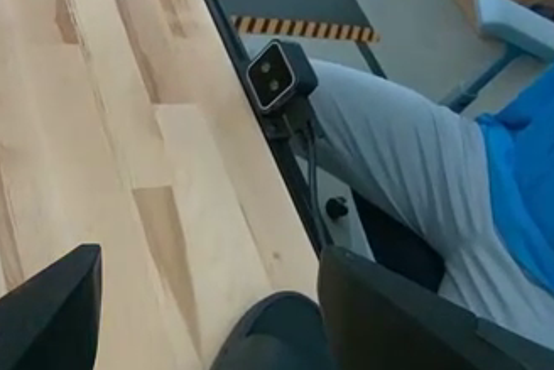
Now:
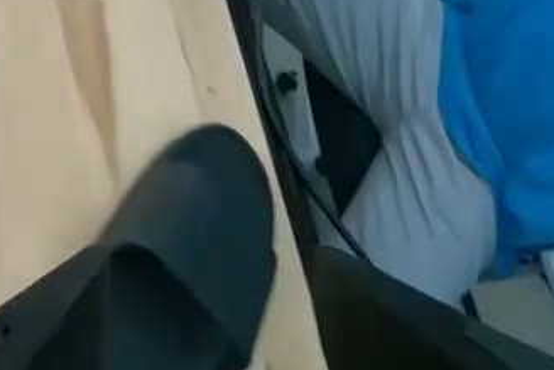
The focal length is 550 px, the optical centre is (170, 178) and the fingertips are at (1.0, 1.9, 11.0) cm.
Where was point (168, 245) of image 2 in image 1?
out of view
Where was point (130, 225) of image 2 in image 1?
out of view
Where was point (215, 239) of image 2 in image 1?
out of view
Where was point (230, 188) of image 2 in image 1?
[308, 359]
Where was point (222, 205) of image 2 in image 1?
out of view
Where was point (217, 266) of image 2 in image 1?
out of view
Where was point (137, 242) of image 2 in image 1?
out of view
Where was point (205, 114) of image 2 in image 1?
[274, 281]
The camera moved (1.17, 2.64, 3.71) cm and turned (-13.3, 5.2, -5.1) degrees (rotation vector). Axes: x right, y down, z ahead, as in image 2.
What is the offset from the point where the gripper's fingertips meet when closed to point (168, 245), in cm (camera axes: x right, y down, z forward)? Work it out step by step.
Match in image 1: out of view, so can't triangulate
Depth by eye ≈ 26.2 cm
Right of the camera = (x - centre x) * depth / focal length = (168 - 170) * 26.2 / 550 = -0.1 cm
Down from the camera = (y - centre y) * depth / focal length = (245 - 178) * 26.2 / 550 = 3.2 cm
Offset = (right, down, depth) - fingertips = (-0.1, 3.2, 26.2) - (1.0, 1.9, 11.0) = (-1.1, 1.3, 15.2) cm
If I closed now, would that point be between the fingertips? no
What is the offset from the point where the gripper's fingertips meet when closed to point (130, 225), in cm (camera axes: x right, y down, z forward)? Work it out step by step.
Match in image 1: out of view, so can't triangulate
Depth by eye ≈ 27.3 cm
Right of the camera = (x - centre x) * depth / focal length = (130 - 170) * 27.3 / 550 = -2.0 cm
Down from the camera = (y - centre y) * depth / focal length = (225 - 178) * 27.3 / 550 = 2.3 cm
Offset = (right, down, depth) - fingertips = (-2.0, 2.3, 27.3) - (1.0, 1.9, 11.0) = (-3.0, 0.4, 16.3) cm
If I closed now, would that point be between the fingertips? no
